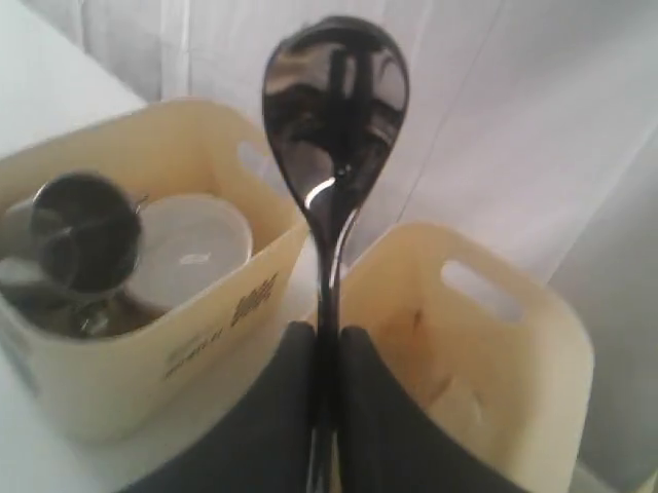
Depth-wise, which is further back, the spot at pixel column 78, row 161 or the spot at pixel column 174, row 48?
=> the spot at pixel column 174, row 48
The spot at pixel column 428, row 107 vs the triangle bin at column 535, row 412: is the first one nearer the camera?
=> no
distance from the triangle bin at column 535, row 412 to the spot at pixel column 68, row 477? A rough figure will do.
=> 14 in
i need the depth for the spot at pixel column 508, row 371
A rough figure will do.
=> 18 in
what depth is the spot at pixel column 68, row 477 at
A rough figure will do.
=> 15 in
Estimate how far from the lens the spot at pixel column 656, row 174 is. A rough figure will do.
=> 16 in
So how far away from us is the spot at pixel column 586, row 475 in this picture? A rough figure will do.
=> 19 in
